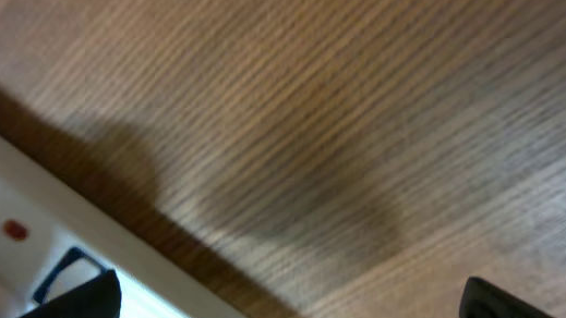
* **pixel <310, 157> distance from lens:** 11 cm.
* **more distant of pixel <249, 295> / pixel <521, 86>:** Pixel <249, 295>.
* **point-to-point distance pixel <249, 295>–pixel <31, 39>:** 11 cm.
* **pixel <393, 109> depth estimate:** 10 cm.
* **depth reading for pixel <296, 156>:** 11 cm.
